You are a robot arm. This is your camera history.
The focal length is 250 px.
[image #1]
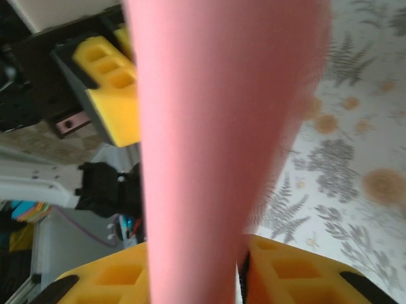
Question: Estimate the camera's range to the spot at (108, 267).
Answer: Around 0.068 m

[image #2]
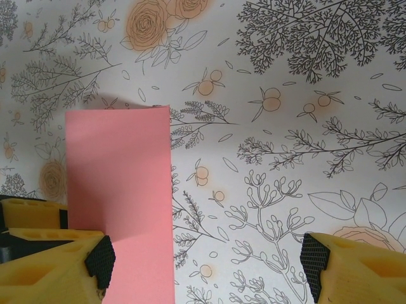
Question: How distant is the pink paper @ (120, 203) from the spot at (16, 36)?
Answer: Around 0.227 m

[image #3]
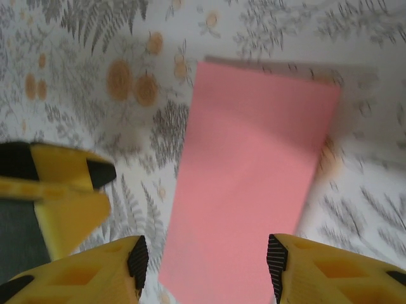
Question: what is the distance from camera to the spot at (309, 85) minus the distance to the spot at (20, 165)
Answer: Around -0.041 m

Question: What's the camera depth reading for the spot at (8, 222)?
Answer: Around 0.111 m

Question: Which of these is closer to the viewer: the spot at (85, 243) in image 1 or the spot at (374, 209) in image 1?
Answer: The spot at (374, 209) in image 1

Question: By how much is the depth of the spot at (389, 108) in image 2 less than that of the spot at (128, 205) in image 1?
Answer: 0.343 m

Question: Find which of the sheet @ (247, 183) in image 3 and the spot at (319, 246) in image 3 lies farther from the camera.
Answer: The sheet @ (247, 183) in image 3

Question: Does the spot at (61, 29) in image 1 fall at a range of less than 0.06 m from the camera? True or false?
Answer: False

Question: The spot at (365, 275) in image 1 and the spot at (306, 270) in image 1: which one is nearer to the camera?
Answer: The spot at (306, 270) in image 1

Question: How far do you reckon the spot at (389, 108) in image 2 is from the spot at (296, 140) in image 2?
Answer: Around 0.051 m

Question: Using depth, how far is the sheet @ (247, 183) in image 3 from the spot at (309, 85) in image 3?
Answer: Around 0.071 m

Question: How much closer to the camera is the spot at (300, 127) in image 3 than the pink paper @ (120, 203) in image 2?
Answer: 0.054 m

